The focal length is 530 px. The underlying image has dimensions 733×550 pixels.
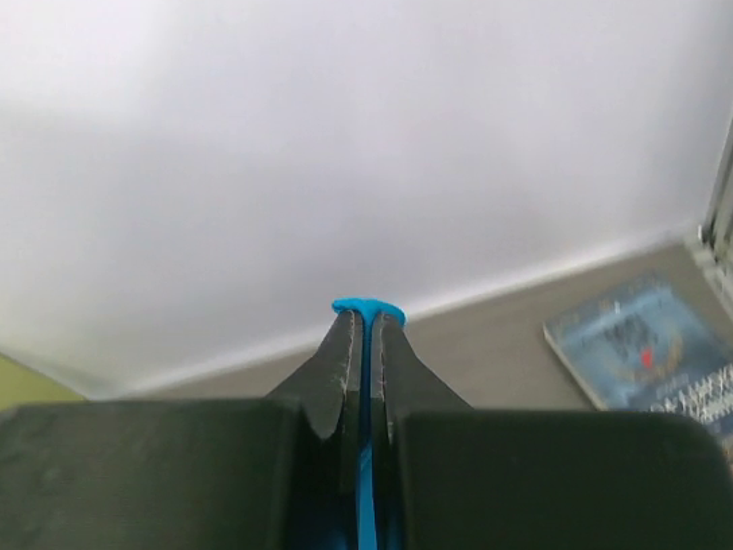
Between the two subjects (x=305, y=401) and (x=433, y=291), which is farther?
(x=433, y=291)

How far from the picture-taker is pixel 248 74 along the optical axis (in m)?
0.429

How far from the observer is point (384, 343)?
0.371ft

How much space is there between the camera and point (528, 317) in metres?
0.663

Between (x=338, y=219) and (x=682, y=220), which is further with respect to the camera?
(x=682, y=220)

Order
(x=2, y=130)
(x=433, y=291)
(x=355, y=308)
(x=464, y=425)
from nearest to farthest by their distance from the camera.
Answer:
1. (x=464, y=425)
2. (x=355, y=308)
3. (x=2, y=130)
4. (x=433, y=291)

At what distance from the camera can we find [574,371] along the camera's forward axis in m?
0.567

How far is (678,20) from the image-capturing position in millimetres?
431

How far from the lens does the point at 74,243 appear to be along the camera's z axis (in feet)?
1.828

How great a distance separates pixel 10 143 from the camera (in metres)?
0.453

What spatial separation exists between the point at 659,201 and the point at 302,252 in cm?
42.8

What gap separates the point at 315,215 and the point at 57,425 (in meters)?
0.537

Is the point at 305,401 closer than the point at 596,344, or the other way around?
the point at 305,401

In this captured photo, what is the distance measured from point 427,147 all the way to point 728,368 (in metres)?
0.376

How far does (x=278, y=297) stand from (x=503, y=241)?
0.948ft

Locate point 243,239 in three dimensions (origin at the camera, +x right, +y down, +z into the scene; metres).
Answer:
(-0.135, -0.040, 0.583)

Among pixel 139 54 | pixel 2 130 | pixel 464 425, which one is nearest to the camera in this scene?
pixel 464 425

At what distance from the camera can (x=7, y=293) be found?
0.606 meters

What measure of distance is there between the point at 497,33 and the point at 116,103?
1.051 ft

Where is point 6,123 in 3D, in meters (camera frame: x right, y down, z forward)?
(-0.300, -0.126, 0.438)

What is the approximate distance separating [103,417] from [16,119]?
0.505 metres

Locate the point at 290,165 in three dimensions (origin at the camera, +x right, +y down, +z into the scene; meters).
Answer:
(-0.073, -0.106, 0.508)

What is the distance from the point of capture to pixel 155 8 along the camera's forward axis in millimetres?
379
